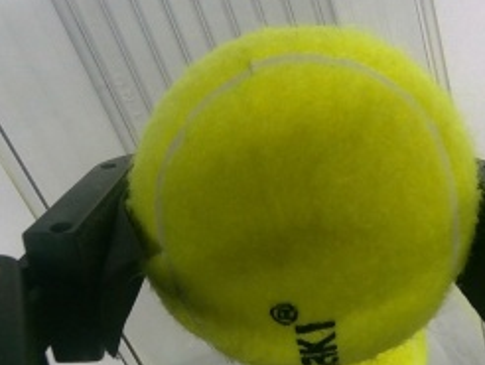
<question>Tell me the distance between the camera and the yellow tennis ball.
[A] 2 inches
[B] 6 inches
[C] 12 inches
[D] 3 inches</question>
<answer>[D]</answer>
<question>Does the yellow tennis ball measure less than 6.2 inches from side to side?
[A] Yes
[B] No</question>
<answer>[A]</answer>
